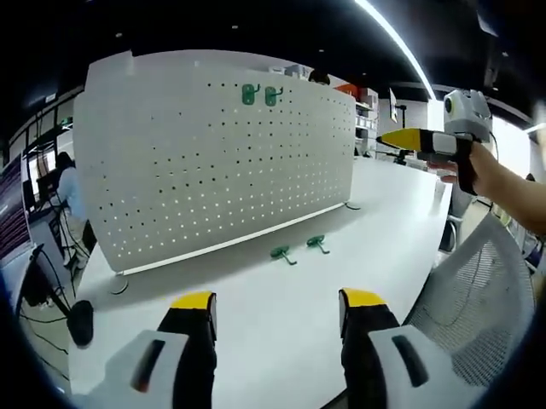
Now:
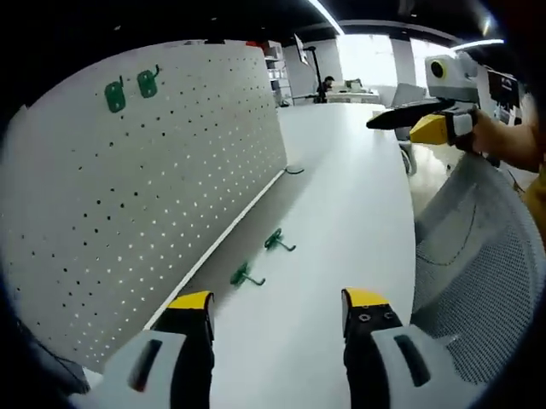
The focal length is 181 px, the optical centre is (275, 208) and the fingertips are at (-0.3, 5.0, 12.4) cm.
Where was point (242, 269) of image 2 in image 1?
[283, 249]
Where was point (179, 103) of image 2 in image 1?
[287, 119]
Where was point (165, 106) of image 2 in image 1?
[277, 116]
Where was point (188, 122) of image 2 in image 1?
[289, 134]
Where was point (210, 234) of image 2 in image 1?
[271, 219]
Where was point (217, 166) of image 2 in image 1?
[297, 174]
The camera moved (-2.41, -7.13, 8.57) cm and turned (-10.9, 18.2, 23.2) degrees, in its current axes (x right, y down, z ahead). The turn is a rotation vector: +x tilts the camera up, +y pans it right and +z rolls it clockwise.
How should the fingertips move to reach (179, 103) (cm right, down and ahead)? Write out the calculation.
Same point in image 1: (287, 119)
Lens distortion: too large to triangulate
Estimated depth ≈ 21.1 cm
Right of the camera ≈ -14.6 cm
Down from the camera ≈ -15.9 cm
Offset = (right, down, depth) − fingertips = (-14.6, -15.9, 21.1) − (-0.3, 5.0, 12.4) = (-14.3, -20.9, 8.7) cm
Between the fingers? no
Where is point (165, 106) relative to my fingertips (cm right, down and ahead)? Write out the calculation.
Same point in image 1: (277, 116)
Lens distortion: too large to triangulate
Estimated depth ≈ 19.2 cm
Right of the camera ≈ -15.9 cm
Down from the camera ≈ -14.7 cm
Offset = (right, down, depth) − fingertips = (-15.9, -14.7, 19.2) − (-0.3, 5.0, 12.4) = (-15.6, -19.7, 6.8) cm
Between the fingers? no
